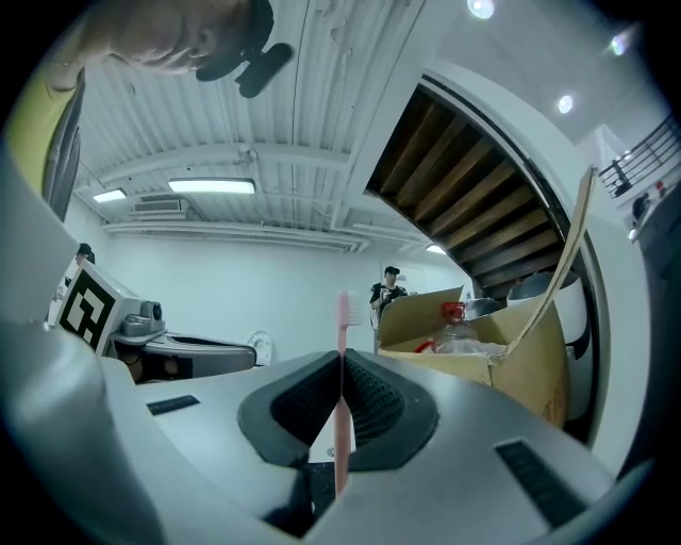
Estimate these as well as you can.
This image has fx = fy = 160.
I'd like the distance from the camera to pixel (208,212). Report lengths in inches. 90.3 inches.
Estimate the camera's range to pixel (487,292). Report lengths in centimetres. Somewhere near 181.6 centimetres.
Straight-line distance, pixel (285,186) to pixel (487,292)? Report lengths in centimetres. I'd say 318.9 centimetres.
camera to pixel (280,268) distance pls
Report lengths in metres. It's 2.623 metres away.
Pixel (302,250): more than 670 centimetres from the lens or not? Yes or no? No.
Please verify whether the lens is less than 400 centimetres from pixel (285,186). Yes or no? Yes.
